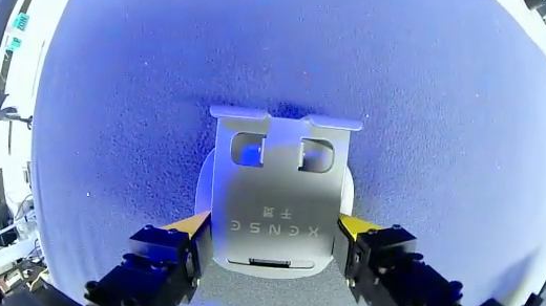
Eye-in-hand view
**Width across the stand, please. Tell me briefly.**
The stand is roughly 2.2in across.

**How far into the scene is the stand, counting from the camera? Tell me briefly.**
The stand has a depth from the camera of 3.6in.

